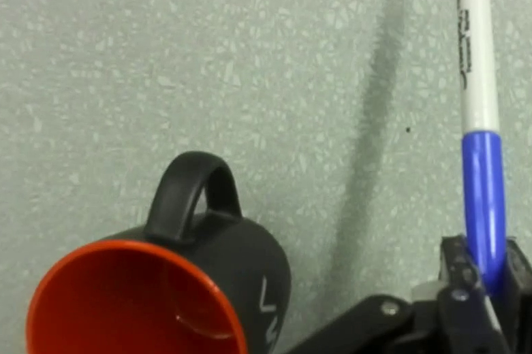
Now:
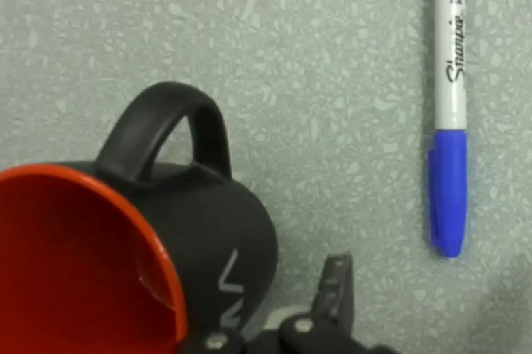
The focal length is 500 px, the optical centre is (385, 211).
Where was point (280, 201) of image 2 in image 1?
[284, 227]
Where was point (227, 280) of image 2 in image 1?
[264, 302]
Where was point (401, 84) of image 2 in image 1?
[370, 114]
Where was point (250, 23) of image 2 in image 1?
[232, 83]
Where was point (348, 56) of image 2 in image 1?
[321, 98]
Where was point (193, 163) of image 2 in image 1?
[207, 210]
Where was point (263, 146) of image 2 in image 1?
[261, 184]
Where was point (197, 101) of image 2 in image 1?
[214, 164]
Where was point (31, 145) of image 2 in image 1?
[52, 217]
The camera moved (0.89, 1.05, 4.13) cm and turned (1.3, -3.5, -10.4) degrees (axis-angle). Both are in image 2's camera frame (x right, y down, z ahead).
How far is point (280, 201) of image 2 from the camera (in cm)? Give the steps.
Same point in image 1: (284, 227)
Lens distortion: small
With the camera's turn undone = (284, 227) rotated by (-1.3, 3.5, 10.4) degrees = (313, 223)
Disparity in x = 313 - 280 = 33 px
Pixels from centre = 313 - 385 = -72 px
Depth = (focal length * move right - pixels from centre * move ahead) / disparity = (500 * 0.89 - (-72) * 4.13) / 33 = (445 - (-297.36)) / 33 = 742.36 / 33 = 22.5 cm
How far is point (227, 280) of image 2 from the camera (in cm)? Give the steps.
Same point in image 1: (264, 302)
Lens distortion: small
With the camera's turn undone = (264, 302) rotated by (-1.3, 3.5, 10.4) degrees = (280, 292)
Disparity in x = 280 - 227 = 53 px
Pixels from centre = 280 - 385 = -105 px
Depth = (focal length * move right - pixels from centre * move ahead) / disparity = (500 * 0.89 - (-105) * 4.13) / 53 = (445 - (-433.65)) / 53 = 878.65 / 53 = 16.6 cm
